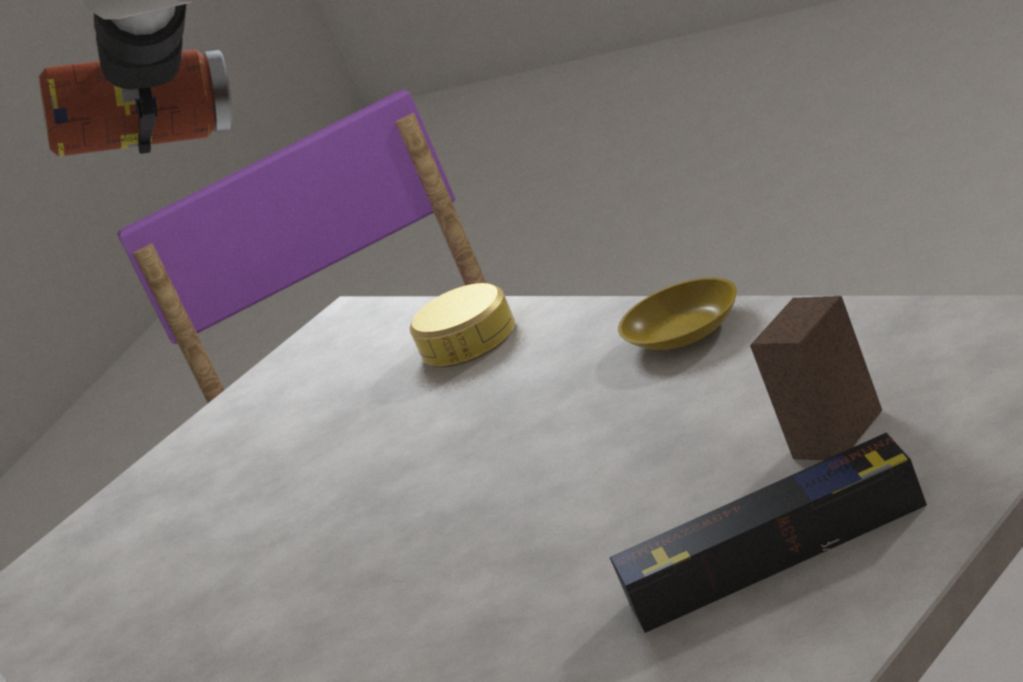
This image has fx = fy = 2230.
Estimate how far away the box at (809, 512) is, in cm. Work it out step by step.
Actual span ≈ 19.4 cm
Edges: (626, 595), (913, 466)
Span in the image = √((913 − 626)² + (595 − 466)²) = 315 px
Depth = focal length × actual span ÷ span in the image = 2230 × 19.4 ÷ 315 = 137.3 cm
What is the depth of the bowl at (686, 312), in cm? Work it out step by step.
Actual span ≈ 9.5 cm
Edges: (619, 335), (735, 296)
Span in the image = √((735 − 619)² + (335 − 296)²) = 122 px
Depth = focal length × actual span ÷ span in the image = 2230 × 9.5 ÷ 122 = 173.6 cm
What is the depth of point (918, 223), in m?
4.03
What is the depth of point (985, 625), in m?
2.88
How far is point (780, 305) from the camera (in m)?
1.72
